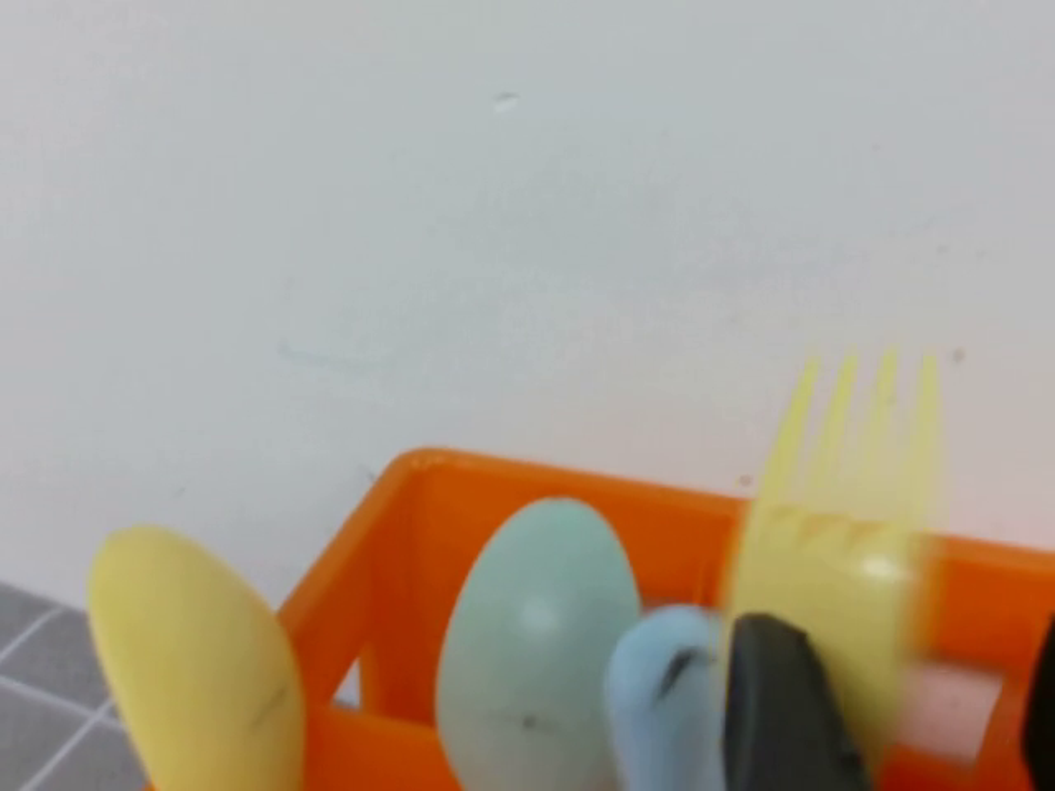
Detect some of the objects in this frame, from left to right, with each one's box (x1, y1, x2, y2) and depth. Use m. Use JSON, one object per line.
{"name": "yellow plastic spoon", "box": [89, 526, 305, 791], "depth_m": 0.148}
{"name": "orange plastic bin", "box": [280, 450, 1055, 791], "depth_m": 0.228}

